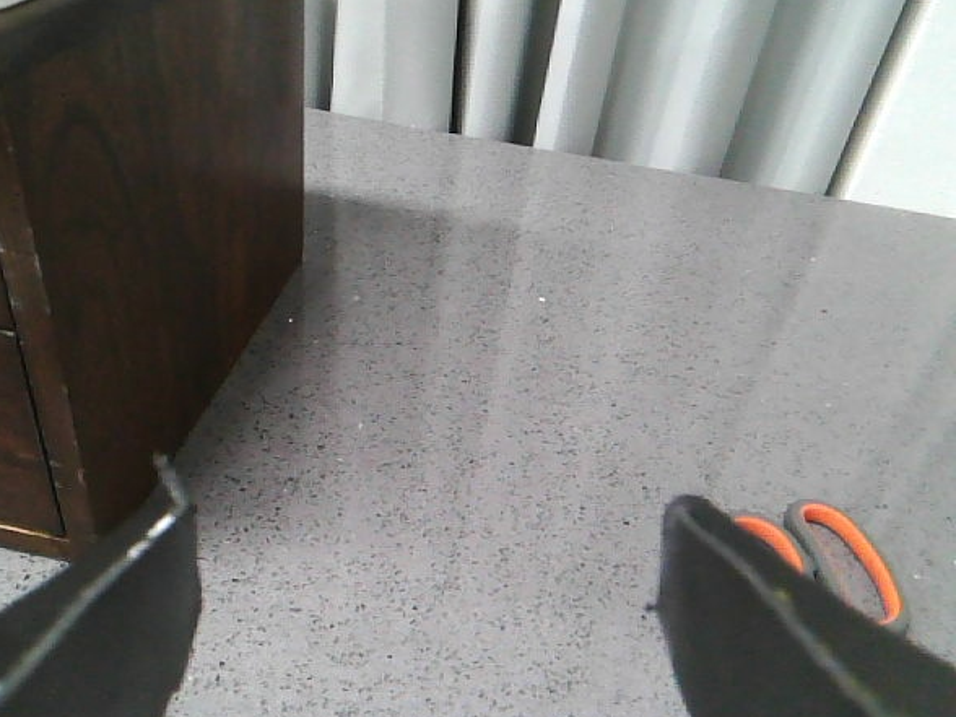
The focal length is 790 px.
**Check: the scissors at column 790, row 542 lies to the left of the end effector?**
no

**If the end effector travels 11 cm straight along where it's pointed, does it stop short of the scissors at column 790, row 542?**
yes

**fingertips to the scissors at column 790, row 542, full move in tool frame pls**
right: 15.6 cm, then down: 14.1 cm, then forward: 19.8 cm

